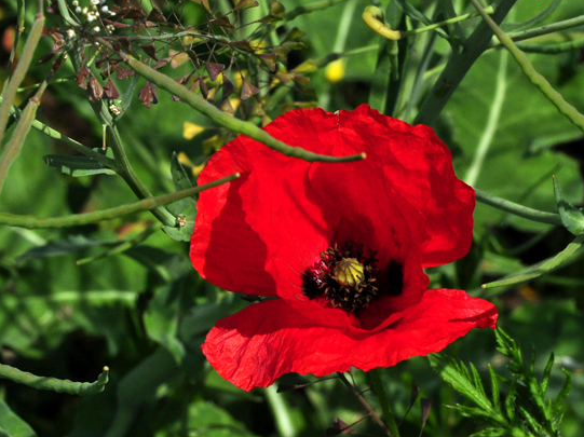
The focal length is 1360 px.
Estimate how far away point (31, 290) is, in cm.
45.4
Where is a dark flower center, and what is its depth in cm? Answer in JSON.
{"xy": [350, 277], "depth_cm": 31.8}
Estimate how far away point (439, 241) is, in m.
0.288
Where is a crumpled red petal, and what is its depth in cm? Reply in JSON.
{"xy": [336, 349], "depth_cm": 26.5}
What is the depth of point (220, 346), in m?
0.282
